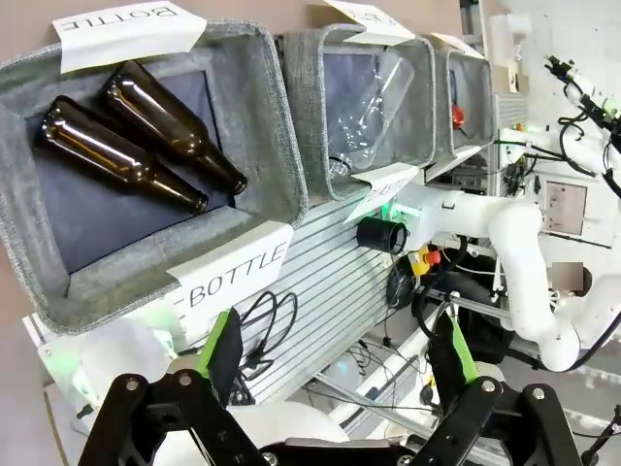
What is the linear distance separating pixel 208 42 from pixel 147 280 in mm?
257

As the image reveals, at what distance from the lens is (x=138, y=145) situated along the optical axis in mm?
327

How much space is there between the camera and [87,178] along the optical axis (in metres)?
0.306

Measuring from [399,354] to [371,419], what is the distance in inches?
8.39

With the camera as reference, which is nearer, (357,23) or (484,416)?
(484,416)

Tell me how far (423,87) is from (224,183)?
0.402m

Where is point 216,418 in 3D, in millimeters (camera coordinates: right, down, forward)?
(-23, 47, 83)

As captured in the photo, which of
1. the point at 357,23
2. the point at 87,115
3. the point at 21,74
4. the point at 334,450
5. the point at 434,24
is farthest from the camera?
the point at 434,24

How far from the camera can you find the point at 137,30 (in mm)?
234

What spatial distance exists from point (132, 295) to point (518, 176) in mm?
2186

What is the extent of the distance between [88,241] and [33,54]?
19.9 cm

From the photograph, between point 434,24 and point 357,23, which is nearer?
point 357,23

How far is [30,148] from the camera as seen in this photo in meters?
0.251

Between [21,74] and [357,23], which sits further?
[357,23]

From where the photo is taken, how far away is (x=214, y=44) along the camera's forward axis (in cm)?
34.8

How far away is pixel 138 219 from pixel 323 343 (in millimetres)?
563

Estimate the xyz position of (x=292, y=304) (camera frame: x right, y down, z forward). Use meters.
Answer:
(-0.021, 0.127, 0.696)

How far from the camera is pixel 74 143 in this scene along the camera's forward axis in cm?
26.4

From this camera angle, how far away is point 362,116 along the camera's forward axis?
1.790 feet

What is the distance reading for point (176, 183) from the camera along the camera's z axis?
1.129 feet

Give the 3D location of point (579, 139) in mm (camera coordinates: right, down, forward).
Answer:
(1310, -479, 1251)

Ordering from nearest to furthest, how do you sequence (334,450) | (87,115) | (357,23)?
(334,450) < (87,115) < (357,23)

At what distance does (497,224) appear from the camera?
2.424 ft
